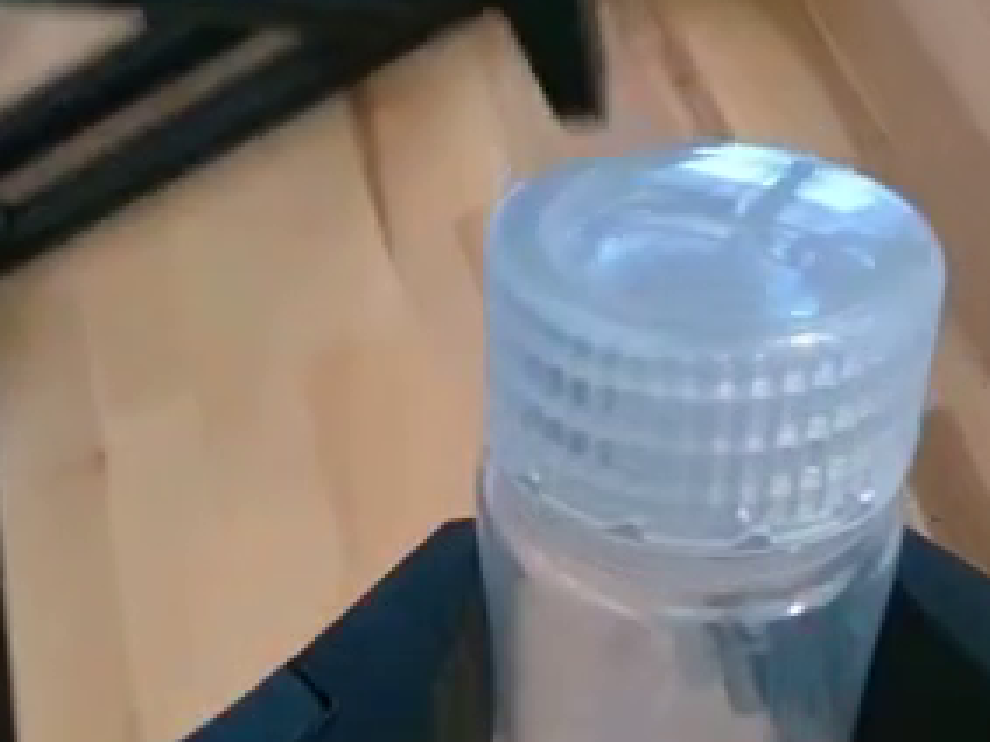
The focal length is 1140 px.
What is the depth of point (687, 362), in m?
0.07
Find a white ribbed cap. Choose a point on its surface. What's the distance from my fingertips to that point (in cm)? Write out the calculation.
Where the fingertips would meet: at (671, 563), depth ≈ 10.9 cm
White ribbed cap: at (715, 274), depth ≈ 7.8 cm
Ahead = object depth - fingertip depth = 7.8 - 10.9 = -3.1 cm
Right of the fingertips ≈ 0.0 cm
Down from the fingertips ≈ -2.5 cm
Total distance = √(ahead² + right² + down²) = √((-3.1)² + 0.0² + (-2.5)²) = 4.0 cm
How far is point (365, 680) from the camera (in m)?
0.07
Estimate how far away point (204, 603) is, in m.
0.39
